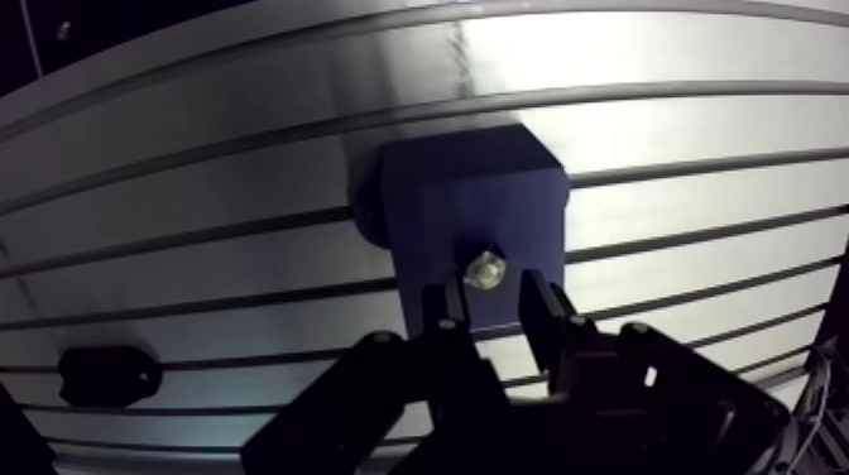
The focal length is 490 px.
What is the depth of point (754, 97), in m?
0.235
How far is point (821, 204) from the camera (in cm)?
26.9
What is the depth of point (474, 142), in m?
0.229
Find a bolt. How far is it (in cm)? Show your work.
Position in the image: (488, 268)
Endpoints: (472, 285), (500, 258)
Size in pixels = sqrt((500 - 472)**2 + (285 - 258)**2) = 39 px
Real size ~ 1.6 cm
Depth = focal length * real size / size in pixels = 490 * 1.6 / 39 = 20.1 cm
